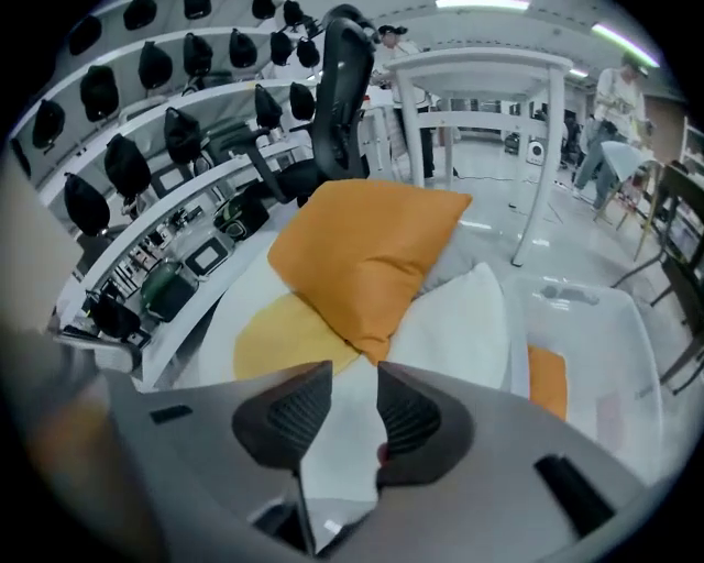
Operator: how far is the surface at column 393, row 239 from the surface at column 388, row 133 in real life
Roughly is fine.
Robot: Straight-line distance, the surface at column 388, row 133 to the surface at column 393, row 239: 1.64 metres.
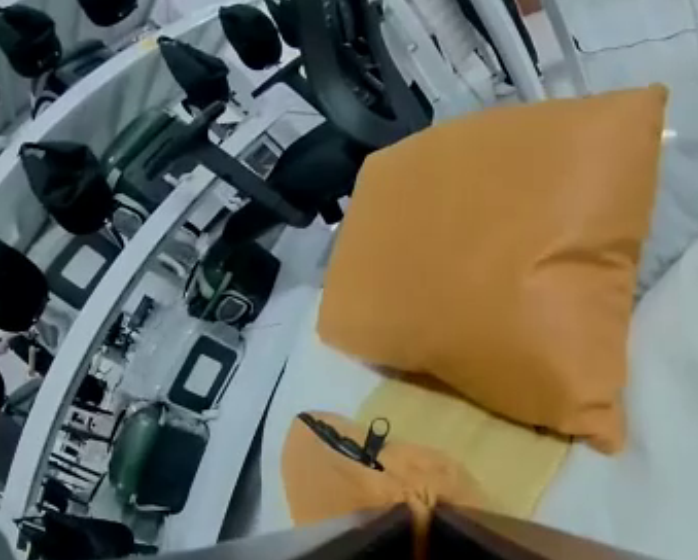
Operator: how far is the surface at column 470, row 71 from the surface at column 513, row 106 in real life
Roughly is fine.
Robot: Straight-line distance, the surface at column 513, row 106 to the surface at column 470, row 71: 2.19 metres.
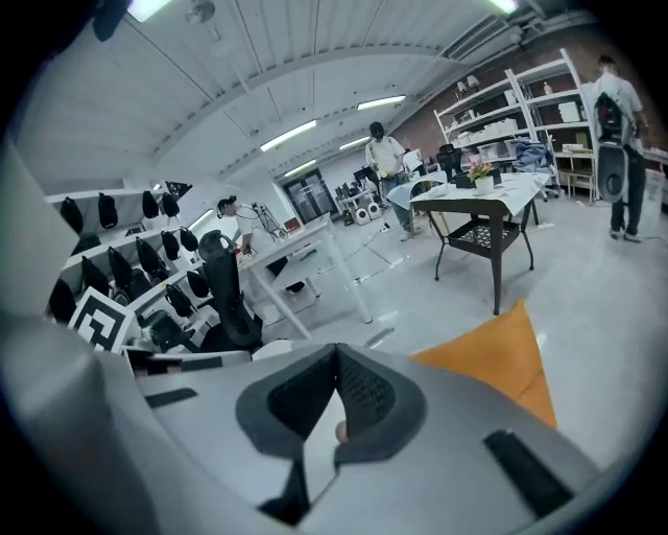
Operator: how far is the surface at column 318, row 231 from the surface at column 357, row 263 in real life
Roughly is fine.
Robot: Straight-line distance, the surface at column 357, row 263 to the surface at column 318, row 231: 1.38 metres.
